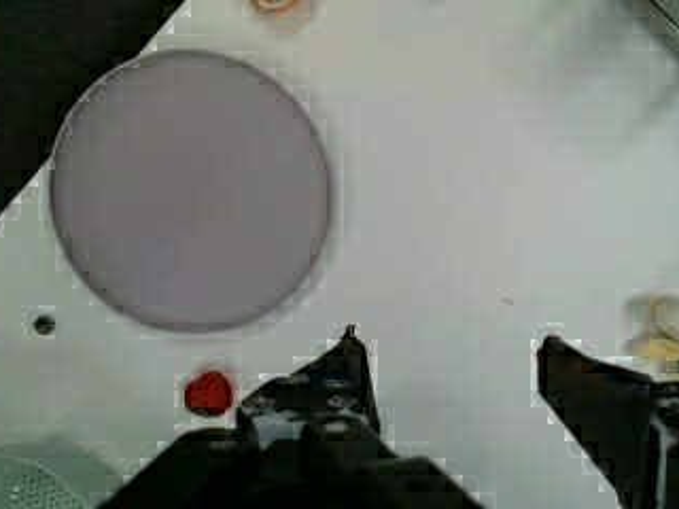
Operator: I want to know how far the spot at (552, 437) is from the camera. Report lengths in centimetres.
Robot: 57.1
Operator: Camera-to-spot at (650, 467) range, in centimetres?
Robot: 12.8
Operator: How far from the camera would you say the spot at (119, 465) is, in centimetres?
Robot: 54.1
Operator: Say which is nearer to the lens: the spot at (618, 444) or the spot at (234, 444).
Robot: spot at (234, 444)
